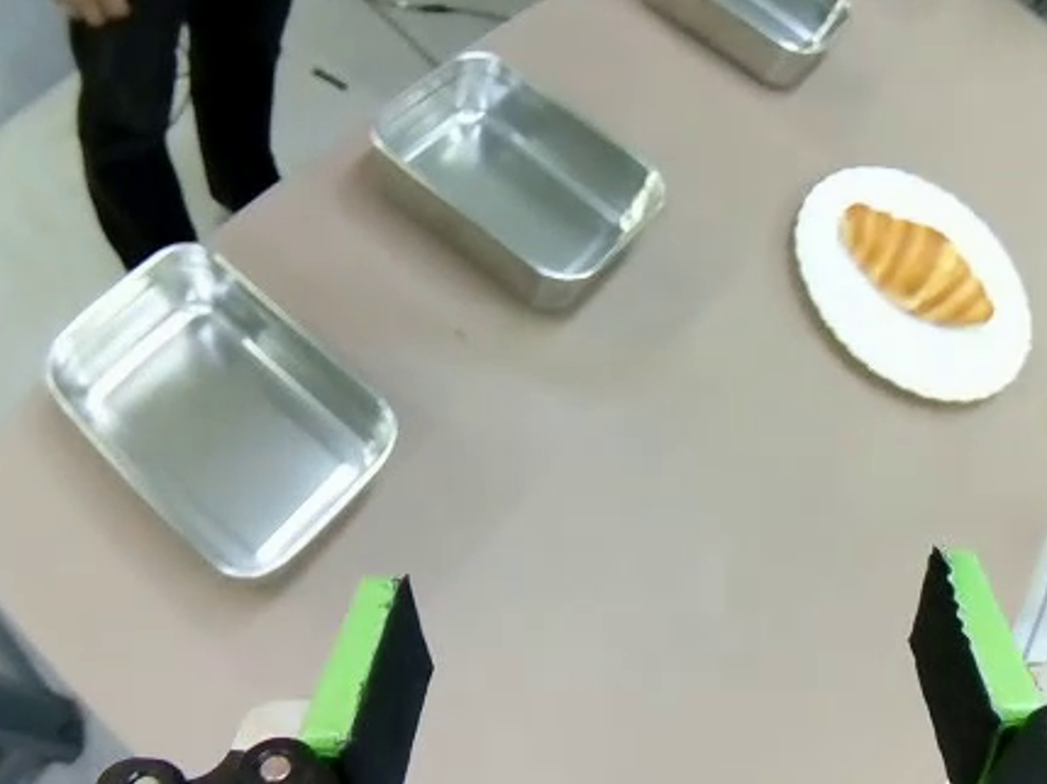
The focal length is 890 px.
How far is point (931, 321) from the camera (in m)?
0.67
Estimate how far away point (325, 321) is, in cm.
54.0
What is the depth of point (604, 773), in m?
0.45
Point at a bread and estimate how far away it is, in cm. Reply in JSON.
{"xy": [918, 264], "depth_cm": 68.0}
